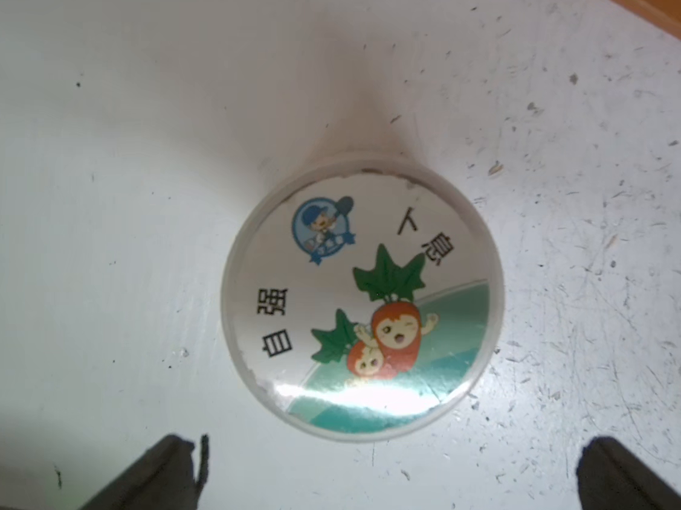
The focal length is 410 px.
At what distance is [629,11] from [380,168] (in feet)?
0.546

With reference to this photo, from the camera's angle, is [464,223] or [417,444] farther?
[417,444]

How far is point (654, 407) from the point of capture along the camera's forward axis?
0.225m

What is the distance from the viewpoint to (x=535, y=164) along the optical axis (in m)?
0.190

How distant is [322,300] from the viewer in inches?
4.68

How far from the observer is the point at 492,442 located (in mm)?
231

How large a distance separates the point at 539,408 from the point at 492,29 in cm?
19.3

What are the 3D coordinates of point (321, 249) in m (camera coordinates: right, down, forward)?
(-0.005, -0.002, 0.115)

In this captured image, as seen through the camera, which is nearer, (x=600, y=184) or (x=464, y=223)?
(x=464, y=223)

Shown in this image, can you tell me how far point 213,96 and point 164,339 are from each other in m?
0.113

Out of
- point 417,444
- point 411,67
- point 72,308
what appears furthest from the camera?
point 417,444

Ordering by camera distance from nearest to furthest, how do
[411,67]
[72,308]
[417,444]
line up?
[411,67] → [72,308] → [417,444]

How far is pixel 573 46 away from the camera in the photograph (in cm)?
17.6

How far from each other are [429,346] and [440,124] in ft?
0.355

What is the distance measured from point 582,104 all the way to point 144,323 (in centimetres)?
23.7

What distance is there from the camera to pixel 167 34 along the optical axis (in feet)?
0.587

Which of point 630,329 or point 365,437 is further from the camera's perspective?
point 630,329

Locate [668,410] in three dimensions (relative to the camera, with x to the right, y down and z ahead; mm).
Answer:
(197, 87, 226)

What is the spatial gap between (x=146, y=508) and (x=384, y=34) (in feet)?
0.576

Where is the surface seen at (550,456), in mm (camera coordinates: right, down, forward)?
(125, 112, 234)

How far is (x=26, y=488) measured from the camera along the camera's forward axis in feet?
0.773

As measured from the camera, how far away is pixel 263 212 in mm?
114

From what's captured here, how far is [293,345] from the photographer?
0.122 meters
